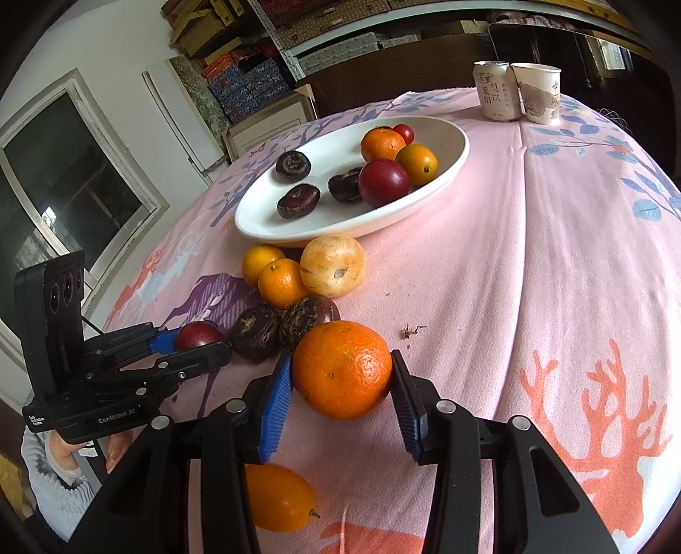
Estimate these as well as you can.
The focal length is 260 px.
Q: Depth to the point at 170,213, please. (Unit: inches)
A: approx. 45.5 inches
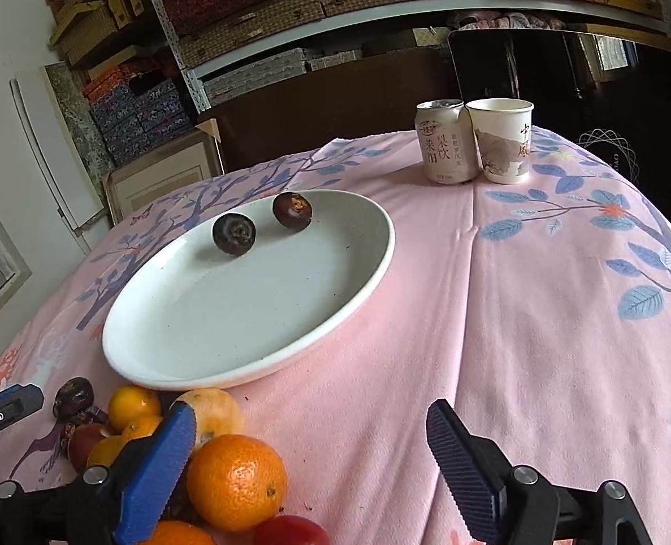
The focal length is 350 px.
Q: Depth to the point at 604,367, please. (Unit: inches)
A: approx. 5.5 inches
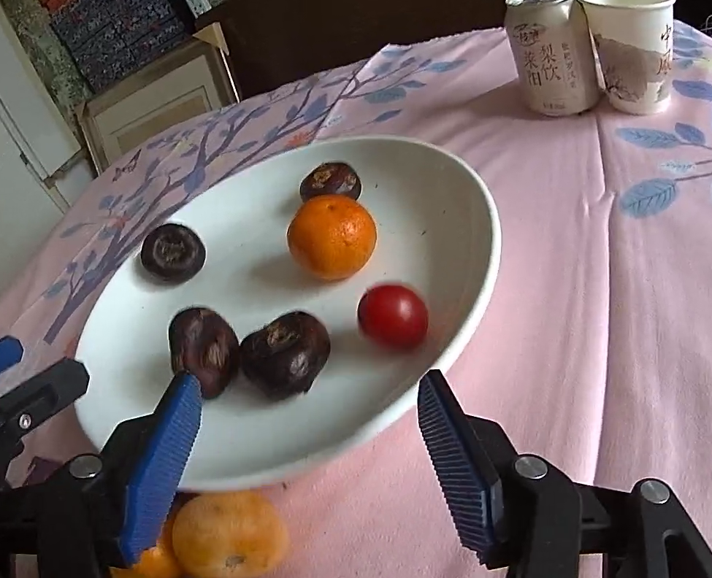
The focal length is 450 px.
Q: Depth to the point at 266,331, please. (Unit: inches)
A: approx. 8.3 inches
